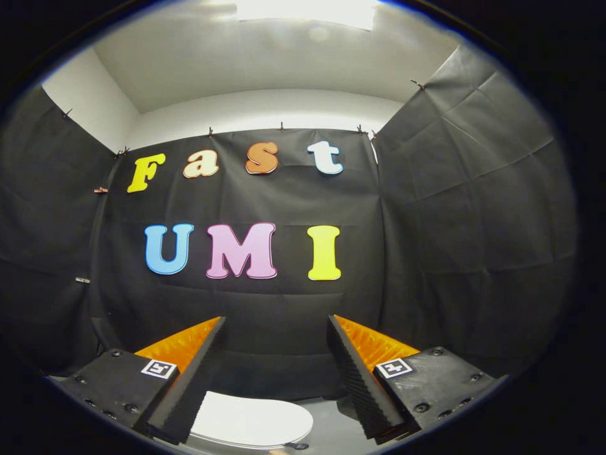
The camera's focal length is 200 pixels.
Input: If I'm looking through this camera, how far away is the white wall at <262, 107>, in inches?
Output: 63.8
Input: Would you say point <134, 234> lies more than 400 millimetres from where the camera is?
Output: yes
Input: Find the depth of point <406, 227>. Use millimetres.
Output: 869
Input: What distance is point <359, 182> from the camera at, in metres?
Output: 1.102
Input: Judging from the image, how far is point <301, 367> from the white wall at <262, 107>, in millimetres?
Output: 2360
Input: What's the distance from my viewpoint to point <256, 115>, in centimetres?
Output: 158.3
